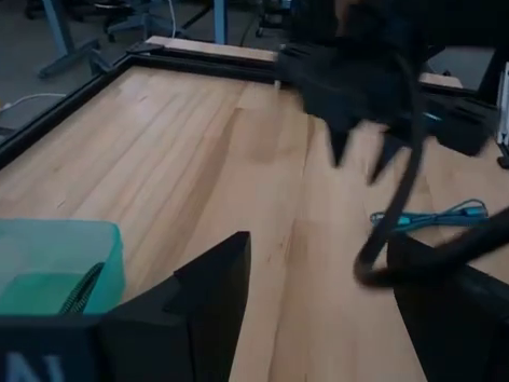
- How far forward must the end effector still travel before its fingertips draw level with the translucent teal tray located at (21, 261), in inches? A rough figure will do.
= 8
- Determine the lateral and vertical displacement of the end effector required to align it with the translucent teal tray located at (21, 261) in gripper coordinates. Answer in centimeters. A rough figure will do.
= left 29, down 13
